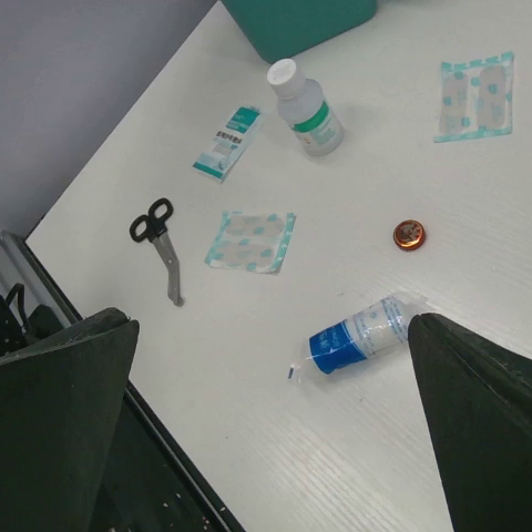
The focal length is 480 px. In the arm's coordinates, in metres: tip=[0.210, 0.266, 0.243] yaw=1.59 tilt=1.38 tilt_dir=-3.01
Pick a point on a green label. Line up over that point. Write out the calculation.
Green label: pixel (313, 122)
Going straight down, the gripper lands at: (431, 427)
Offset right in the image: about -0.061 m
Offset up in the image: about 0.266 m
Image right, in the arm's axes = (cos(yaw), sin(yaw)) = (cos(1.59), sin(1.59)) = (-0.019, 1.000)
Image up, in the arm's axes = (-sin(yaw), cos(yaw)) = (-1.000, -0.019)
Move = offset right * image right + offset up * image up = -0.061 * (-0.019, 1.000) + 0.266 * (-1.000, -0.019) = (-0.265, -0.066) m
Goal = tip + move = (0.210, 0.266) + (-0.265, -0.066) = (-0.055, 0.200) m
Distance to move = sqrt((-0.265)^2 + (-0.066)^2) = 0.273 m
Lined up to begin with (within 0.02 m)? 0.273 >= 0.02, so no
